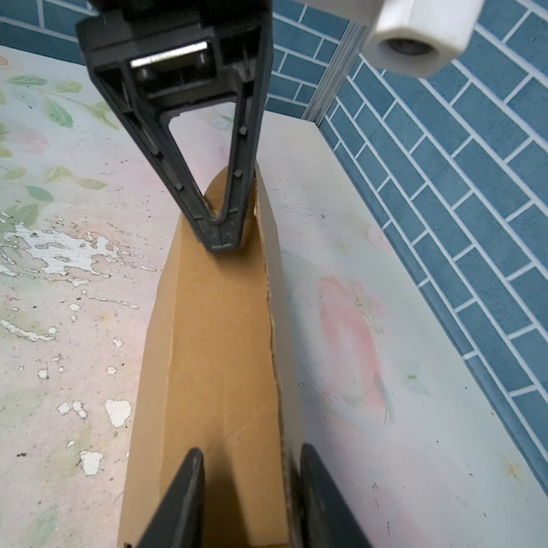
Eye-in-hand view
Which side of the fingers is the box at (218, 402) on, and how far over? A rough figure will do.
0.01 m left
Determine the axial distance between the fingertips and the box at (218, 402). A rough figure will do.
0.03 m
